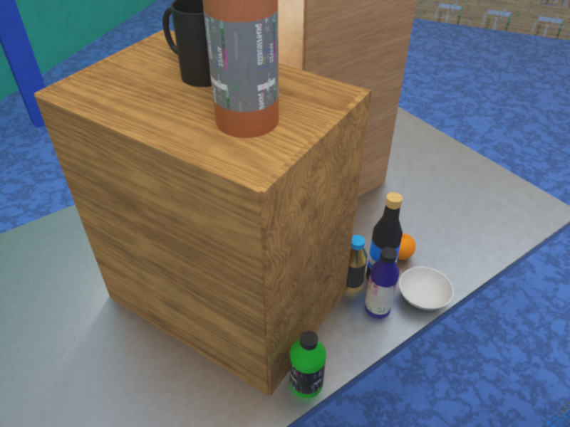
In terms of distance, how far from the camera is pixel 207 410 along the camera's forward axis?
2.940 feet

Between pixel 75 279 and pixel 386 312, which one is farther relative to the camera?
pixel 75 279

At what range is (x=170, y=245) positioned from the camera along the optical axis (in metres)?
0.79

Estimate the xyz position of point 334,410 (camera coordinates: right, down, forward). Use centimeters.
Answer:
(16.0, 63.5, 162.6)

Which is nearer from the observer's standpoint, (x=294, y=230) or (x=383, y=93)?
(x=294, y=230)

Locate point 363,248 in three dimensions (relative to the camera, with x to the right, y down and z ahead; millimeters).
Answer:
(160, 72, 1025)

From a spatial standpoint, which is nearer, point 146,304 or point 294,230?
point 294,230

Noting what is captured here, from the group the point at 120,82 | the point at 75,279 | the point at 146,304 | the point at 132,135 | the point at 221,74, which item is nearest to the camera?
the point at 221,74

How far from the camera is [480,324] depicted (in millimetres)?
1869

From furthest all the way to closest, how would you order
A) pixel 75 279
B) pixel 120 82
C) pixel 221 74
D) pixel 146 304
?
pixel 75 279, pixel 146 304, pixel 120 82, pixel 221 74

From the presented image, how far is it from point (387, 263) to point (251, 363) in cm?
30.9

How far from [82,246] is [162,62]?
55.9cm

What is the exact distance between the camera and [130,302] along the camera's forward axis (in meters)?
1.03

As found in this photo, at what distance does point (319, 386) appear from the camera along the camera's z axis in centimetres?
90.1

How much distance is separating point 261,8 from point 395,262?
56.0 centimetres

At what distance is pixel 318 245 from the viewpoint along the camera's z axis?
2.709ft

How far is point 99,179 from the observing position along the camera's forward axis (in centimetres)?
79.2

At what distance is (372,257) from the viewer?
1.06m

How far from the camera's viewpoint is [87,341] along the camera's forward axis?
1000 mm

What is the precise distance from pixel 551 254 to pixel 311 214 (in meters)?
1.77

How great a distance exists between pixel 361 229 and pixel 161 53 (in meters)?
0.63

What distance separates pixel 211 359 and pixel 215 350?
49mm

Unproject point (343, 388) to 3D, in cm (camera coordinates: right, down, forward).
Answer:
(10.8, 32.5, 93.5)
